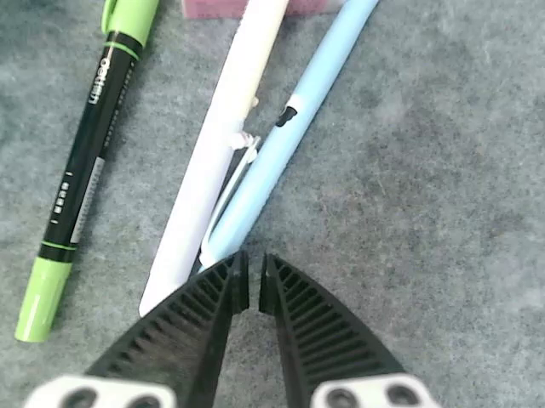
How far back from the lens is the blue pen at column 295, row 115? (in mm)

131

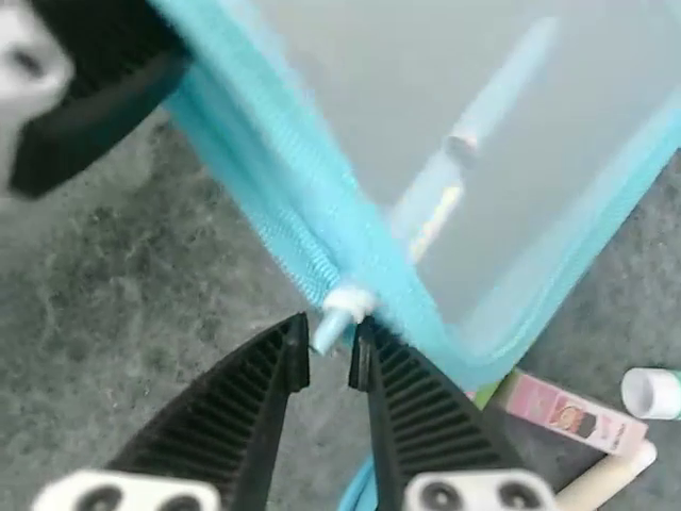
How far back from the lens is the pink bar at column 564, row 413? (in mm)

186

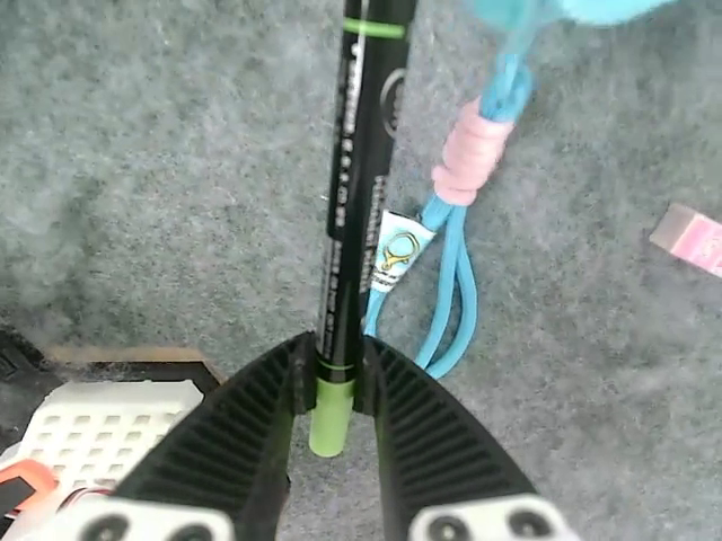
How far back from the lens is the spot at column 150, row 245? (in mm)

182

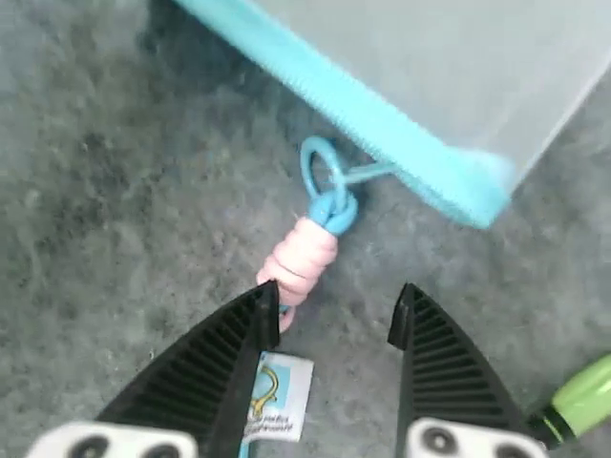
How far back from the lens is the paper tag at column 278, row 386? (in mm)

141

